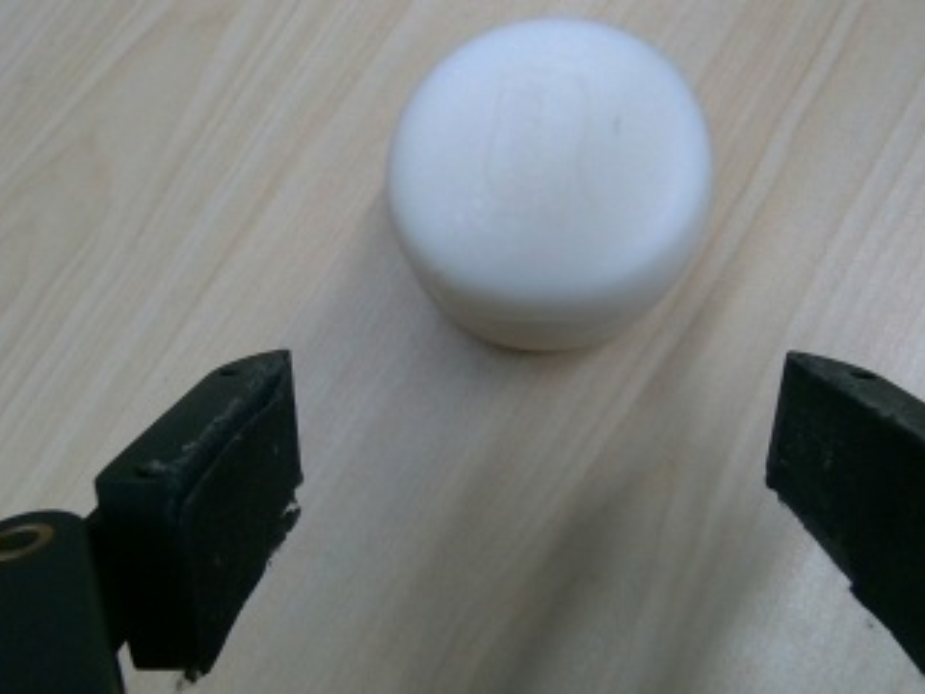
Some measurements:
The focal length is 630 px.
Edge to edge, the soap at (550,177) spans 6.3cm.
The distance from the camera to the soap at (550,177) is 11.6cm.
